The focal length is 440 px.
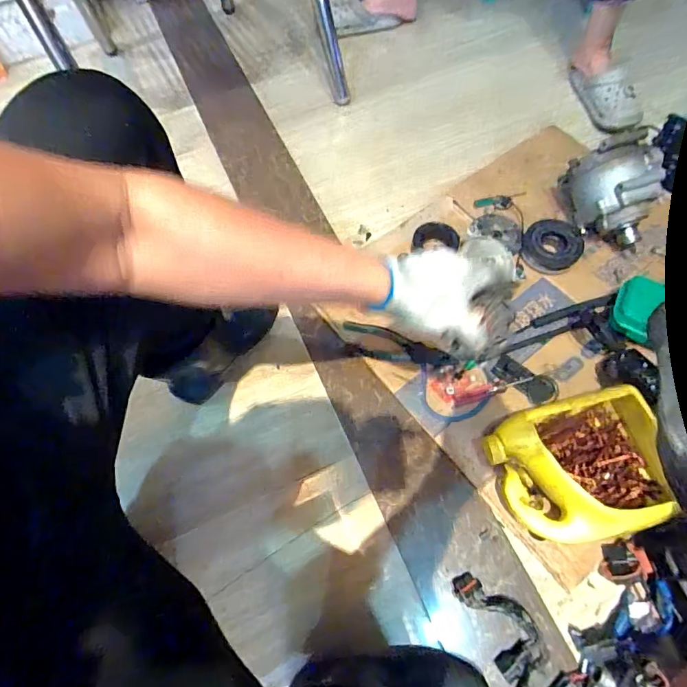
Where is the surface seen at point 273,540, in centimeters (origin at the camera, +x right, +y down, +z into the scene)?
(-10.5, 29.5, 65.4)

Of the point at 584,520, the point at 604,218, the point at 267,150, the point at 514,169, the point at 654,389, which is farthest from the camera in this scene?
the point at 267,150

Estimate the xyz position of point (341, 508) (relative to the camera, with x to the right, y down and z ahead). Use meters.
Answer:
(-0.004, 0.249, 0.660)

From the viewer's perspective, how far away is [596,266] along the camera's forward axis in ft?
2.675

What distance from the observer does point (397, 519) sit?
0.647m

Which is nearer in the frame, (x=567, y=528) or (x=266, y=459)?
(x=567, y=528)

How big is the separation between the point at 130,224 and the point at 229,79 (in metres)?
1.092

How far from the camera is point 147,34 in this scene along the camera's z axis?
120.7 centimetres

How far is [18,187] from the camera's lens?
0.254m

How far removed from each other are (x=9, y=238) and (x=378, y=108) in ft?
3.389

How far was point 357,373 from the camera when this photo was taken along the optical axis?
0.754m

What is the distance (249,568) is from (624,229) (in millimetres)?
839

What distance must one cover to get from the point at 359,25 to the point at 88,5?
701mm

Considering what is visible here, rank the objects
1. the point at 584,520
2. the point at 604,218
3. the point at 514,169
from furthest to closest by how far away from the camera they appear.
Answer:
the point at 514,169, the point at 604,218, the point at 584,520

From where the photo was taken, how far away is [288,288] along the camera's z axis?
372 mm

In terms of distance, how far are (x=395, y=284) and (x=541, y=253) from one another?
0.561 m

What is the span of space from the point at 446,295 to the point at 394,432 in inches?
14.04

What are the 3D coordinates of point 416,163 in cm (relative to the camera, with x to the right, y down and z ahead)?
(16.8, -41.5, 100.4)

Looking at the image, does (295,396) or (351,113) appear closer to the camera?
(295,396)

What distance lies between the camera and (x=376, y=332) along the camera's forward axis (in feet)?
2.496

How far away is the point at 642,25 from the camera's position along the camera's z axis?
1103mm

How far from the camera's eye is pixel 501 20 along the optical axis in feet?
4.103

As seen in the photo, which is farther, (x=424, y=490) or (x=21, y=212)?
(x=424, y=490)
